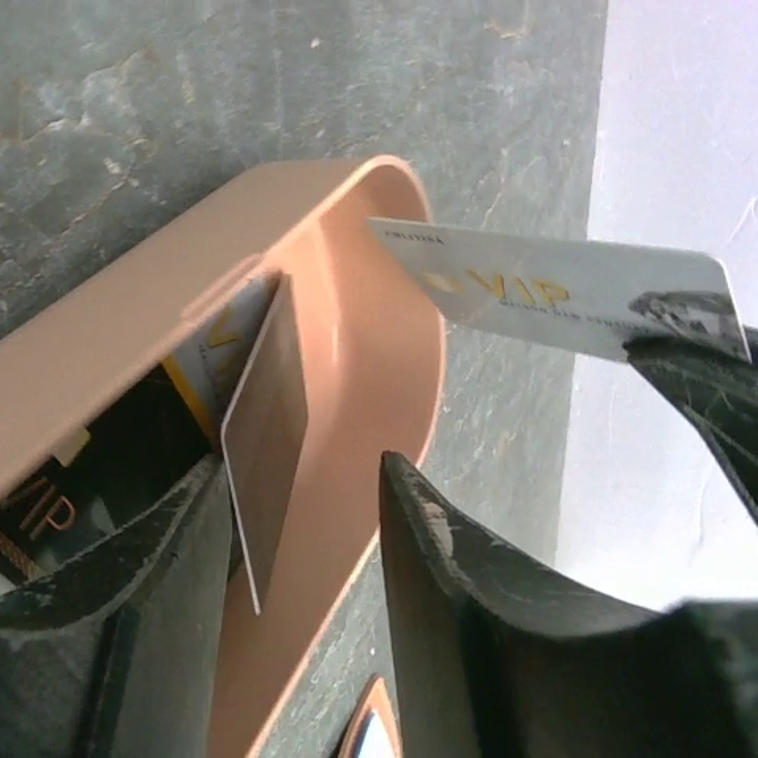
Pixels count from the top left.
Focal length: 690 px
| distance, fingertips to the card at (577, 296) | 76mm |
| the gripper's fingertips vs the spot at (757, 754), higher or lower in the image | higher |
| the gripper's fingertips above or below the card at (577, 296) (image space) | below |
